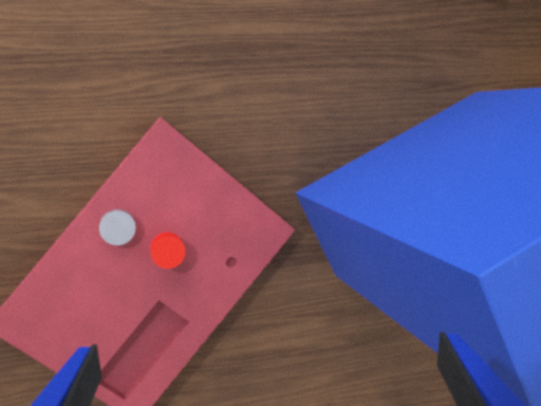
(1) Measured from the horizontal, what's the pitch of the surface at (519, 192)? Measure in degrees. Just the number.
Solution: 90
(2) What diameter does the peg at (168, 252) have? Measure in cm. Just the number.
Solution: 2
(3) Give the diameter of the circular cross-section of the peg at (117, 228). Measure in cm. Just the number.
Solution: 2
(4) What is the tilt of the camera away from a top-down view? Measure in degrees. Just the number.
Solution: 17
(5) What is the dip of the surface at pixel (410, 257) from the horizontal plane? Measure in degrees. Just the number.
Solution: 90
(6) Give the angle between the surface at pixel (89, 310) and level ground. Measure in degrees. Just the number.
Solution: 0
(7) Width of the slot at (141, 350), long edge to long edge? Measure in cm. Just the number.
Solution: 3
